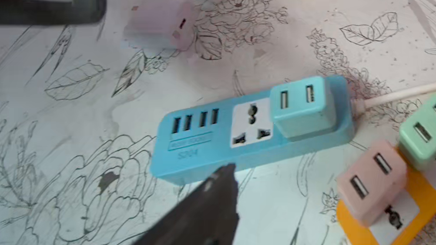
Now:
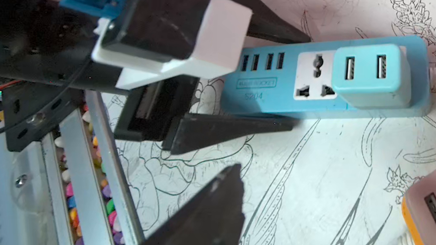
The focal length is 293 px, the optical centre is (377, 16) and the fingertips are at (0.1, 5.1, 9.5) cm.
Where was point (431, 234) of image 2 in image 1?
[357, 205]
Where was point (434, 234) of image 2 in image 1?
[359, 204]
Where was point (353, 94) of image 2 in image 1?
[288, 120]
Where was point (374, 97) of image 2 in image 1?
[306, 121]
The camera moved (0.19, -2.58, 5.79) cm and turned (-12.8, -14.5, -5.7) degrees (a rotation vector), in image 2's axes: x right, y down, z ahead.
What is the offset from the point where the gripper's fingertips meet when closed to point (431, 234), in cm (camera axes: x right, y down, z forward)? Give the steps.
Match in image 1: (357, 205)
Lens distortion: small
Corrected for the turn = (357, 205) rotated by (12.8, 14.5, 5.7) degrees = (416, 125)
Shift in y = 125 - 234 = -109 px
Pixels from centre = 125 - 16 = 109 px
Depth = (focal length * move down - pixels from centre * move ahead) / shift = (293 * (-2.58) - 109 * 5.79) / (-109) = (-755.94 - 631.11) / (-109) = -1387.05 / (-109) = 12.7 cm
Right of the camera: about 2.4 cm
Down from the camera: about 8.8 cm
Offset = (right, down, depth) - fingertips = (2.4, 8.8, 12.7) - (0.1, 5.1, 9.5) = (2.3, 3.7, 3.2) cm
Between the fingers? no
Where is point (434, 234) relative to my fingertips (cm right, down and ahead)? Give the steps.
Match in image 1: (359, 204)
Lens distortion: small
Corrected for the turn = (359, 204) rotated by (12.8, 14.5, 5.7) degrees = (418, 124)
Shift in y = 124 - 234 = -110 px
Pixels from centre = 124 - 16 = 108 px
Depth = (focal length * move down - pixels from centre * move ahead) / shift = (293 * (-2.58) - 108 * 5.79) / (-110) = (-755.94 - 625.32) / (-110) = -1381.26 / (-110) = 12.6 cm
Right of the camera: about 2.4 cm
Down from the camera: about 8.8 cm
Offset = (right, down, depth) - fingertips = (2.4, 8.8, 12.6) - (0.1, 5.1, 9.5) = (2.3, 3.7, 3.1) cm
Between the fingers? no
